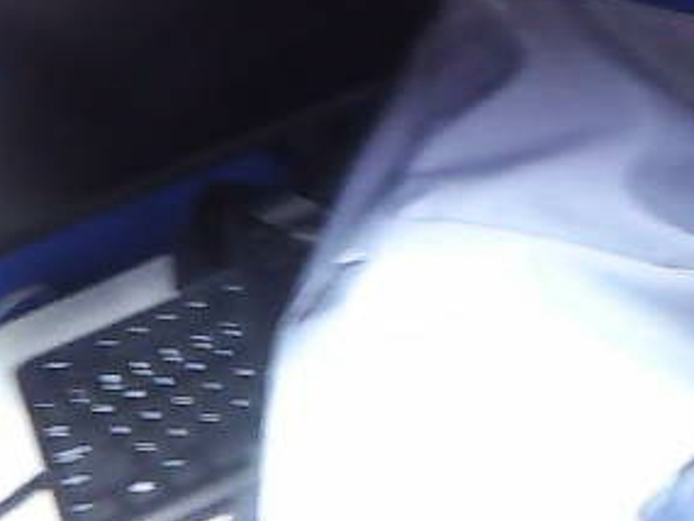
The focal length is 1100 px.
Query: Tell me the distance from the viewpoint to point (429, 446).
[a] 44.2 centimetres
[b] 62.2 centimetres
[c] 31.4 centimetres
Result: a
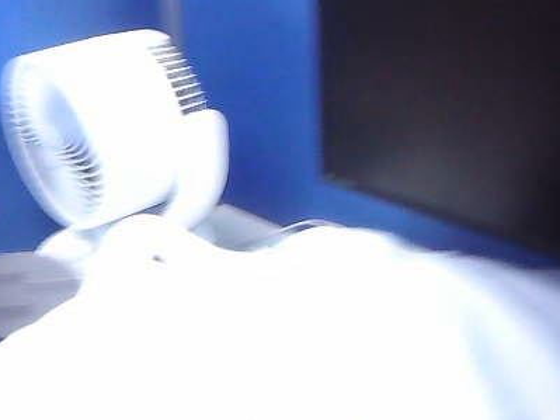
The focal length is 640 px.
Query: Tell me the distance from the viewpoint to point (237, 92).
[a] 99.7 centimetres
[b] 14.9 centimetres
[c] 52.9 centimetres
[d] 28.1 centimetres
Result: a
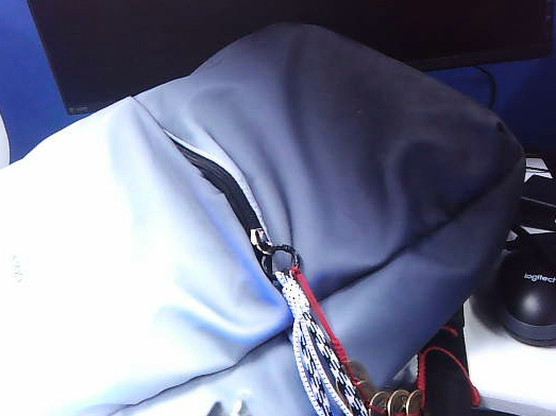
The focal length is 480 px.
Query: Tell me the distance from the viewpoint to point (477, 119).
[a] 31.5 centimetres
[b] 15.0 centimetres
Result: a
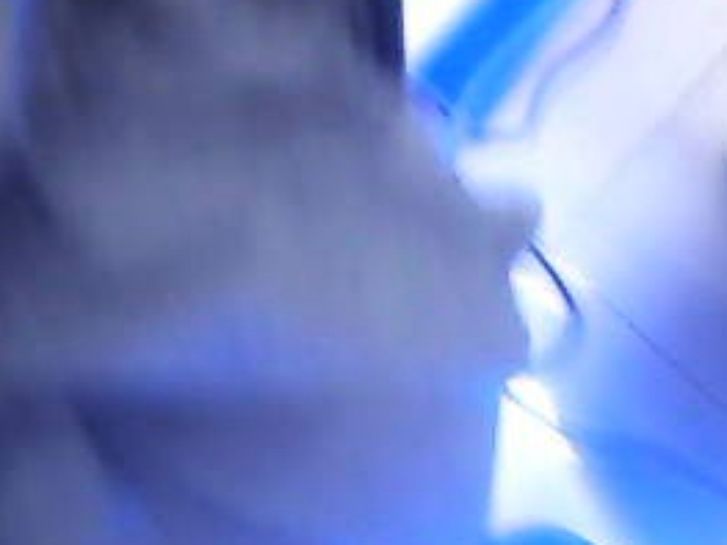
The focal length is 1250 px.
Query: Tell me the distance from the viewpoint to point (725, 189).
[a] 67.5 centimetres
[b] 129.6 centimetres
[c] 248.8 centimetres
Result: b
